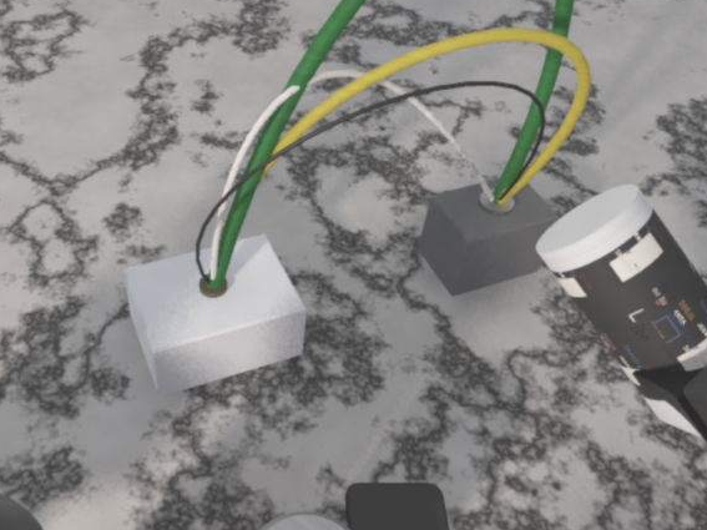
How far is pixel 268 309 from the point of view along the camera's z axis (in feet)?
1.910

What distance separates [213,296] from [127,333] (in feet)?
0.323

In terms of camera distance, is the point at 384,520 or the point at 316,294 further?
the point at 316,294

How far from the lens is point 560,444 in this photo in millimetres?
603

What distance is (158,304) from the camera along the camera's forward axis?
1.880ft

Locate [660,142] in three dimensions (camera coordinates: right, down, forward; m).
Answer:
(0.341, -0.136, 0.895)

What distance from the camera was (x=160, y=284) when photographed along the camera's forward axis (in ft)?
1.926

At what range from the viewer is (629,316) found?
1.559ft

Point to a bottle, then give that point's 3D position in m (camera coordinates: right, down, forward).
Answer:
(637, 289), at (0.166, 0.015, 0.468)

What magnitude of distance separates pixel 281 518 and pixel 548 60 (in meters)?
0.410

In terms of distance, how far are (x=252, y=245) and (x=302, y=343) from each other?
0.091m

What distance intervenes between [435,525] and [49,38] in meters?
0.748

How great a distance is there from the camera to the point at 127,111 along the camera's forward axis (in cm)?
83.7

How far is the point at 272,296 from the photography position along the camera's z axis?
0.592 meters

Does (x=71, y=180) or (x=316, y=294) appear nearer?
(x=316, y=294)

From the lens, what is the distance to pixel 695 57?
3.393 ft

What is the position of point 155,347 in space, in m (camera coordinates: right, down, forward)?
(-0.145, 0.060, 0.545)
